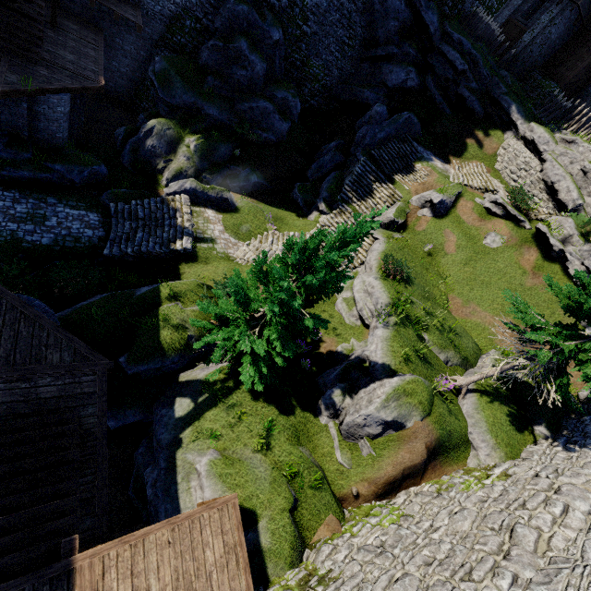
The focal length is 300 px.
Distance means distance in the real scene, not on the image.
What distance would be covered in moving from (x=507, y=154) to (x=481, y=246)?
11.8 m

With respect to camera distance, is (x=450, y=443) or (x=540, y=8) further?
(x=540, y=8)

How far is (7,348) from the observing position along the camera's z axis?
26.1 feet

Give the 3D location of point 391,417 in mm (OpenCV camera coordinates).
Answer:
(3102, 3934, 9500)

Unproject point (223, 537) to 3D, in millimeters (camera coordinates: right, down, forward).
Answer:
(-1639, 5479, 6680)

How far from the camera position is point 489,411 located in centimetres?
1117

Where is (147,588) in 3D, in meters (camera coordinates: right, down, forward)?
(-2.81, 5.55, 5.60)

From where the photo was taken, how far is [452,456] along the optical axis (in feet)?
32.6

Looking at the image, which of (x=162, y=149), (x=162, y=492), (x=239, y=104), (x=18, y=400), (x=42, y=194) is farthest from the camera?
(x=239, y=104)

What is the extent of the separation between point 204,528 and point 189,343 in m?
6.35

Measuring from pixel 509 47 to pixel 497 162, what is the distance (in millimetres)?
12186

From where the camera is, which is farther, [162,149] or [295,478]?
[162,149]

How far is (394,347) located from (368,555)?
20.2ft

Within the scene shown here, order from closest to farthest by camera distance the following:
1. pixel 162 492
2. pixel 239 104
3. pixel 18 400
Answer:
pixel 18 400, pixel 162 492, pixel 239 104

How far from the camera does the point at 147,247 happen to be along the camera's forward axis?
1489cm

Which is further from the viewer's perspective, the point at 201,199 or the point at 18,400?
the point at 201,199

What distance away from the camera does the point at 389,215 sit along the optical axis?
19.0 m

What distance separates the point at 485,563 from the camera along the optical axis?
19.0 ft

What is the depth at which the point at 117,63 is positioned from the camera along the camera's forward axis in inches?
829

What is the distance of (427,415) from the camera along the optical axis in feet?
31.8

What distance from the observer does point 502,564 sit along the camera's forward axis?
572 centimetres

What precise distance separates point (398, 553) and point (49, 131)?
2270 centimetres

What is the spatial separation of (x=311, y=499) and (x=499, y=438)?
678 centimetres
